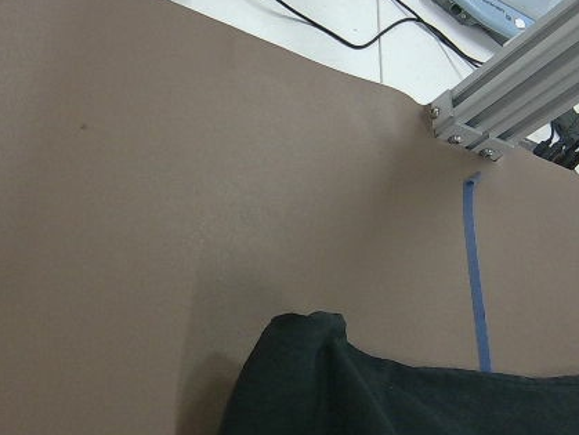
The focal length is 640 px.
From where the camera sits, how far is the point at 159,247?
0.339 metres

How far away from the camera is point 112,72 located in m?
0.367

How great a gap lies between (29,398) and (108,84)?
0.175m

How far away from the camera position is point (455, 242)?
0.455m

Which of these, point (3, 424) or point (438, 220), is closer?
point (3, 424)

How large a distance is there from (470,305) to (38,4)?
1.085 ft

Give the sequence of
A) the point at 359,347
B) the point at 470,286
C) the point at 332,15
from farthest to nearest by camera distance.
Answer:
the point at 332,15, the point at 470,286, the point at 359,347

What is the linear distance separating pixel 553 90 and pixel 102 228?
30.7cm

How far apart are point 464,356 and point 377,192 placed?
120 mm

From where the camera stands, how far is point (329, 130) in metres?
0.437

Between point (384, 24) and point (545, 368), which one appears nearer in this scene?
point (545, 368)

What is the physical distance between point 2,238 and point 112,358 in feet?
0.250

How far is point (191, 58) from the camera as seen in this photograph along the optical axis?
15.81 inches

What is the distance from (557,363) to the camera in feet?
1.502

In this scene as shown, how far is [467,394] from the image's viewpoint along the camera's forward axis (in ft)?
1.306

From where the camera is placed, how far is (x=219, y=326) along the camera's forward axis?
13.34 inches

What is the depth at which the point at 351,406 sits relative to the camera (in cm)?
32.7

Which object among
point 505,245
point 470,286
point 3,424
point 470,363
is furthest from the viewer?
point 505,245

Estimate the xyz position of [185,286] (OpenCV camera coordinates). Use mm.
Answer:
(-54, 36, 338)

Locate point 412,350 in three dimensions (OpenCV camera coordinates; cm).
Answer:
(7.5, 8.1, 39.8)

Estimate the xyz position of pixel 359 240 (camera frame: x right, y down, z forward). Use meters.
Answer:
(0.045, 0.015, 0.411)

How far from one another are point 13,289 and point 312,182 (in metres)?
0.191

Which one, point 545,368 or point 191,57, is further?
point 545,368
